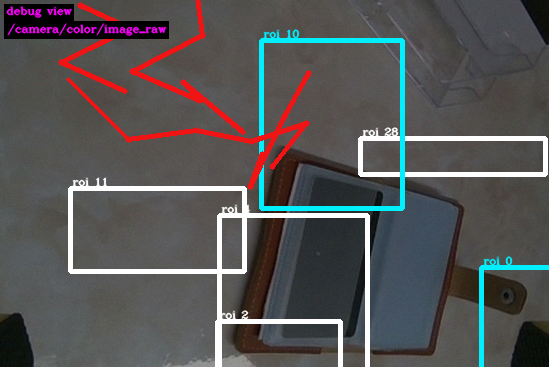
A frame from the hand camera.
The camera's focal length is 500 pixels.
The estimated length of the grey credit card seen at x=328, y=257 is 9 cm.
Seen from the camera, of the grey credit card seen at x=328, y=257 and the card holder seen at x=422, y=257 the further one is the card holder.
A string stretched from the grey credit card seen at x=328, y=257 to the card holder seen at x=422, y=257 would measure 8 cm.
